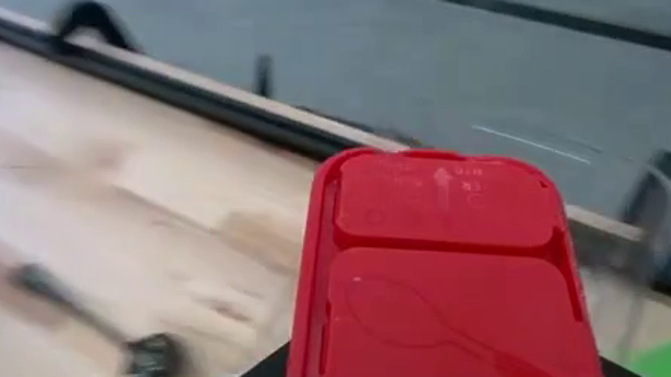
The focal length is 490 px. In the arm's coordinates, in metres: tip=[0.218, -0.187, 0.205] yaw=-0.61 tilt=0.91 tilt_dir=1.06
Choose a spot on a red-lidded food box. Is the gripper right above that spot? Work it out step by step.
Red-lidded food box: pixel (450, 331)
Going straight down, the gripper lands at: (434, 345)
Gap right in the image ≈ 0.004 m
Gap up in the image ≈ -0.012 m (measured in the arm's xy plane; from this camera angle, the point appears above the landing spot)
Image right, in the arm's axes = (cos(yaw), sin(yaw)) = (cos(-0.61), sin(-0.61)) = (0.820, -0.573)
Image up, in the arm's axes = (-sin(yaw), cos(yaw)) = (0.573, 0.820)
Move = gap right × image right + gap up × image up = 0.004 × (0.820, -0.573) + (-0.012) × (0.573, 0.820) = (-0.004, -0.012) m
New position = tip + move = (0.218, -0.187) + (-0.004, -0.012) = (0.214, -0.199) m
Length of the move = √((-0.004)² + (-0.012)²) = 0.013 m
Lined up (within 0.02 m)? 0.013 < 0.02, so yes
